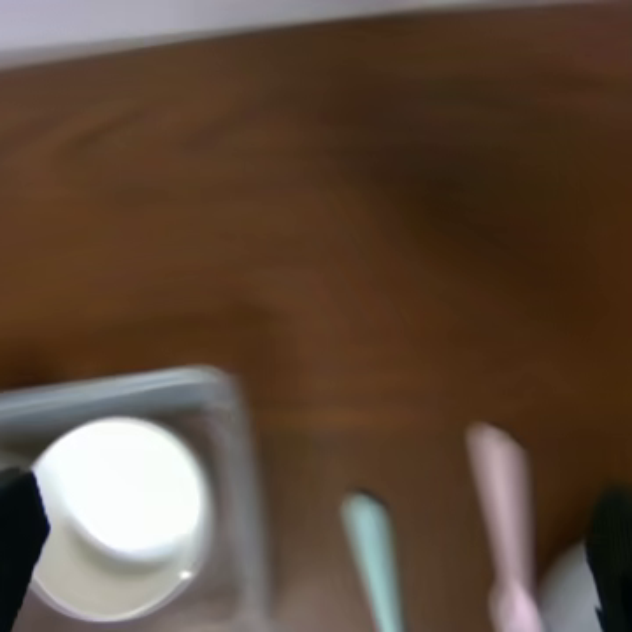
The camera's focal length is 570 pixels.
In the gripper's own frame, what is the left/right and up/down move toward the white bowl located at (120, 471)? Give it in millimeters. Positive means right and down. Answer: -133, 195
